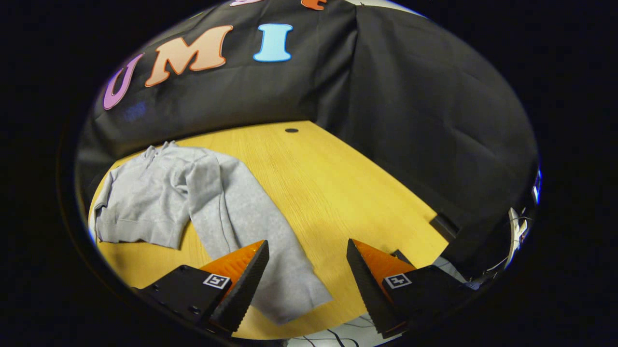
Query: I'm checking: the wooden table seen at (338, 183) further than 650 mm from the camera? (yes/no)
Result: No
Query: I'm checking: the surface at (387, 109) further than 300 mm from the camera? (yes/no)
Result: Yes
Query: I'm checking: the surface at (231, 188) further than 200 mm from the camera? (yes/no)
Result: Yes
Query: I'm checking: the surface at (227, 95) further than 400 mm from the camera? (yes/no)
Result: Yes
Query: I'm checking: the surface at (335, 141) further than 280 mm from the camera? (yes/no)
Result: Yes
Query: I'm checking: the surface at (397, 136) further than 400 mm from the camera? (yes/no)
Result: Yes
